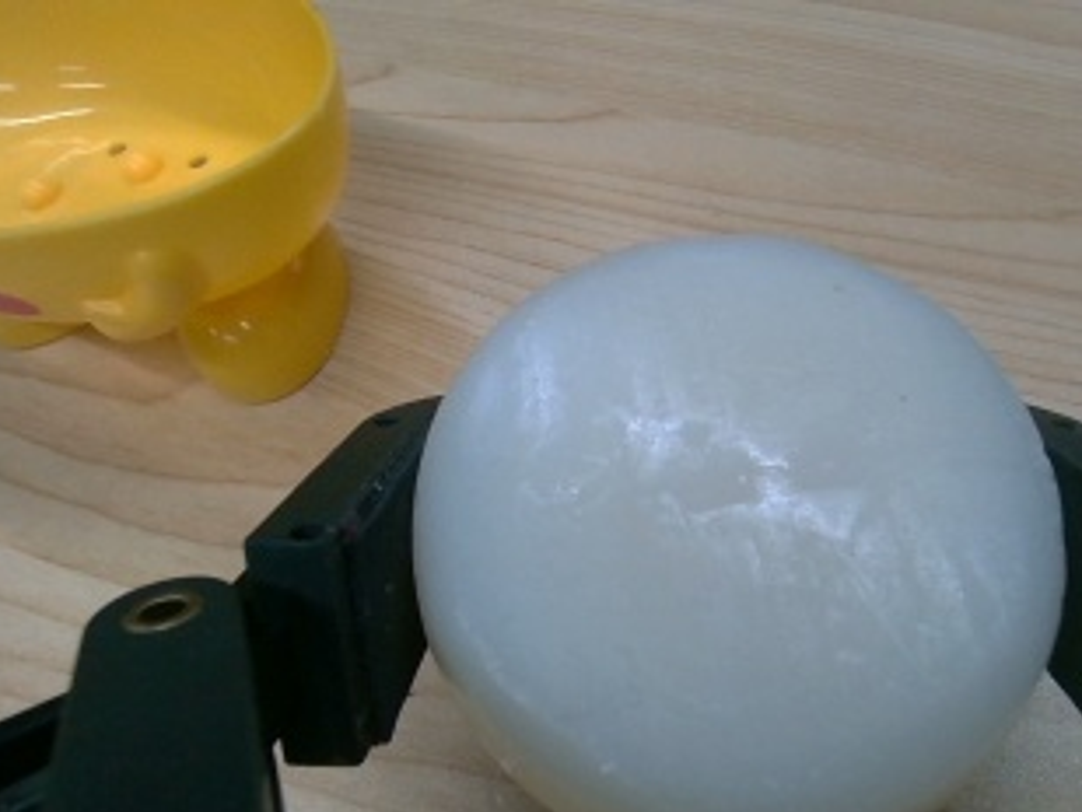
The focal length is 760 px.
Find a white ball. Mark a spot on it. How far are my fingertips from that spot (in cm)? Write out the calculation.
Where the fingertips would meet: pixel (710, 464), depth ≈ 11.2 cm
White ball: pixel (740, 537), depth ≈ 6.6 cm
Ahead = object depth − fingertip depth = 6.6 − 11.2 = -4.6 cm
Right of the fingertips ≈ -0.1 cm
Down from the fingertips ≈ 0.4 cm
Total distance = √(ahead² + right² + down²) = √((-4.6)² + (-0.1)² + 0.4²) = 4.6 cm
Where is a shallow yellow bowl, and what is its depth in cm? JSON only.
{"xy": [127, 124], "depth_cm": 16.1}
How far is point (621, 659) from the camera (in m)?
0.06
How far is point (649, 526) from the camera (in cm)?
6.7
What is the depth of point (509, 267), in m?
0.17
